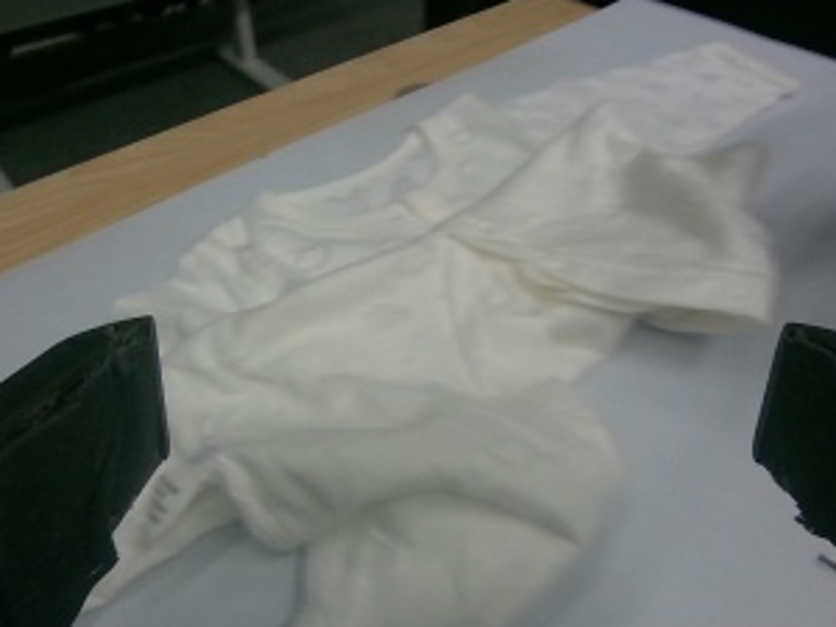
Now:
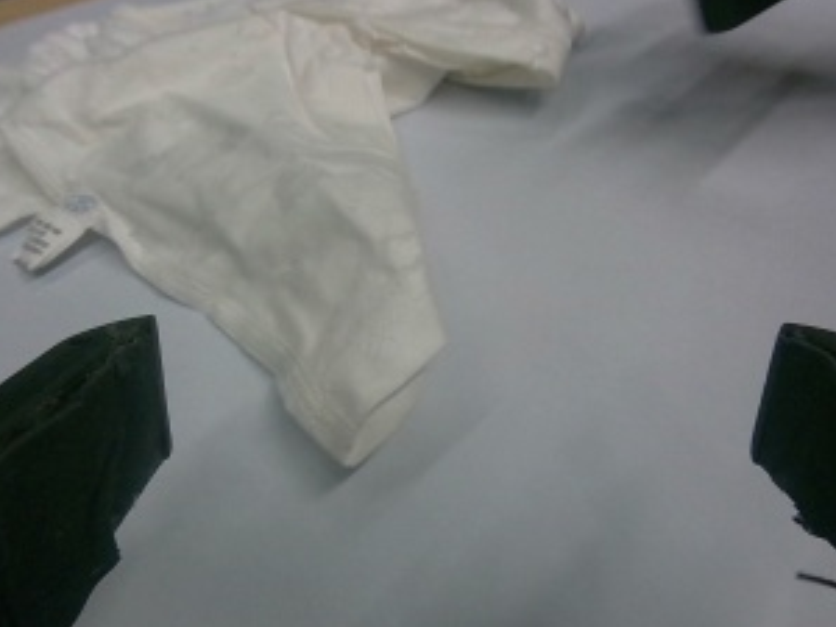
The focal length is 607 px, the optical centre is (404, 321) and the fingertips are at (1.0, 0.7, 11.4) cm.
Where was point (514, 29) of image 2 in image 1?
[701, 267]
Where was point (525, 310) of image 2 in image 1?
out of view
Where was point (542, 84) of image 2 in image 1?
[744, 329]
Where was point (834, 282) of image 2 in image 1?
out of view
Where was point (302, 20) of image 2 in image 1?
[464, 252]
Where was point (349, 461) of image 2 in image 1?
out of view
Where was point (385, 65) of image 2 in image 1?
[557, 312]
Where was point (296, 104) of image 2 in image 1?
[455, 358]
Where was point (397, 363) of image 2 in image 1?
out of view
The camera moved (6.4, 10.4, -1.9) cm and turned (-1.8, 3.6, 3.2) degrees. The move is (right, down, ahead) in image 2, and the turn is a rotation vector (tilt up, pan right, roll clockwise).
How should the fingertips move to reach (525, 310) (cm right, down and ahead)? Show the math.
Match in image 1: out of view, so can't triangulate
Depth by eye: about 20.0 cm
Right of the camera = (x - centre x) * depth / focal length = (525 - 404) * 20.0 / 607 = 4.0 cm
Down from the camera = (y - centre y) * depth / focal length = (310 - 321) * 20.0 / 607 = -0.4 cm
From the fingertips = (right, down, depth) - fingertips = (4.0, -0.4, 20.0) - (1.0, 0.7, 11.4) = (3.0, -1.1, 8.6) cm
If I closed now, would that point be between the fingertips? no
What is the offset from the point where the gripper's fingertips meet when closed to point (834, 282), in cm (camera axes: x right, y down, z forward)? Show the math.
Match in image 1: out of view, so can't triangulate
Depth by eye: about 21.4 cm
Right of the camera = (x - centre x) * depth / focal length = (834 - 404) * 21.4 / 607 = 15.2 cm
Down from the camera = (y - centre y) * depth / focal length = (282 - 321) * 21.4 / 607 = -1.4 cm
From the fingertips = (right, down, depth) - fingertips = (15.2, -1.4, 21.4) - (1.0, 0.7, 11.4) = (14.2, -2.1, 10.0) cm
If I closed now, would that point be between the fingertips? no
